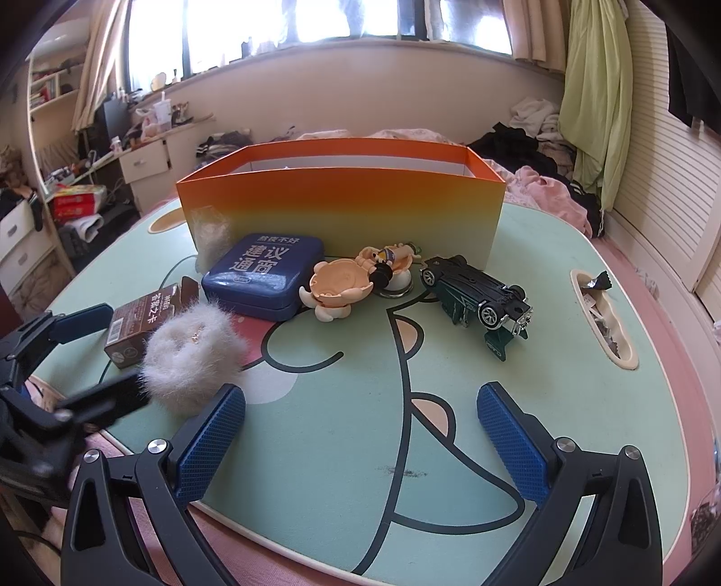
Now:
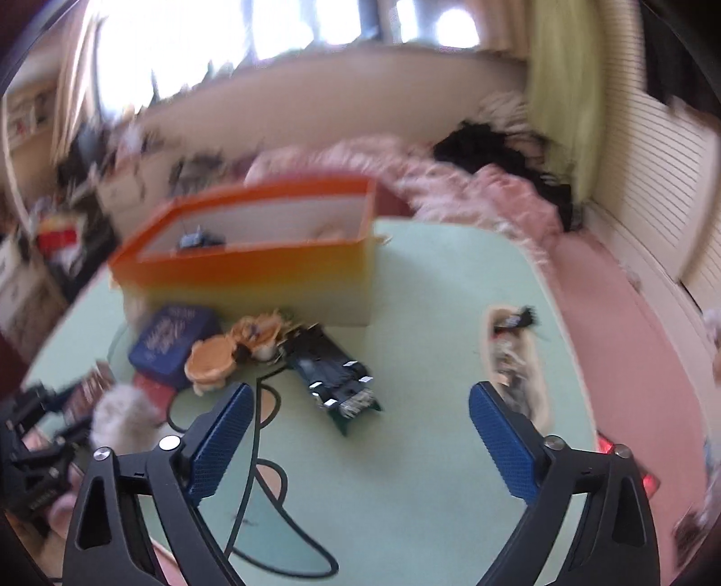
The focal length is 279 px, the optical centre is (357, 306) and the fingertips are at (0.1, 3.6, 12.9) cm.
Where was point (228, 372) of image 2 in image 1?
[363, 295]
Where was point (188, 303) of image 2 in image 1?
[284, 232]
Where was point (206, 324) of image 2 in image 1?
[317, 252]
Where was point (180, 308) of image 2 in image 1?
[275, 236]
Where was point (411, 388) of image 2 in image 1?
[536, 324]
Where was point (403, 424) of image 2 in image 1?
[542, 352]
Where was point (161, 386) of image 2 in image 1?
[248, 319]
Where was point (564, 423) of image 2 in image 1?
[645, 367]
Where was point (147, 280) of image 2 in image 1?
[229, 204]
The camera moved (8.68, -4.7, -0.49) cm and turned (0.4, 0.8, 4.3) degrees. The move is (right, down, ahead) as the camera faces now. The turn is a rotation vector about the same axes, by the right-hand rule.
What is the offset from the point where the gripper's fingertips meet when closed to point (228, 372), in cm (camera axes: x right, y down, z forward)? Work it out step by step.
In image 1: (363, 295)
Lens distortion: too large to triangulate
Estimated depth ≈ 17.2 cm
Right of the camera ≈ -8.8 cm
Down from the camera ≈ 4.5 cm
From the fingertips = (right, down, depth) − fingertips = (-8.8, 4.5, 17.2) − (0.1, 3.6, 12.9) = (-8.9, 0.9, 4.3) cm
Is that point where the fingertips would close? no
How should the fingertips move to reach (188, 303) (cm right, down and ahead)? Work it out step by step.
In image 1: (284, 232)
Lens distortion: too large to triangulate
Estimated depth ≈ 22.0 cm
Right of the camera ≈ -15.4 cm
Down from the camera ≈ -0.3 cm
From the fingertips = (right, down, depth) − fingertips = (-15.4, -0.3, 22.0) − (0.1, 3.6, 12.9) = (-15.5, -3.9, 9.1) cm
Is that point where the fingertips would close? no
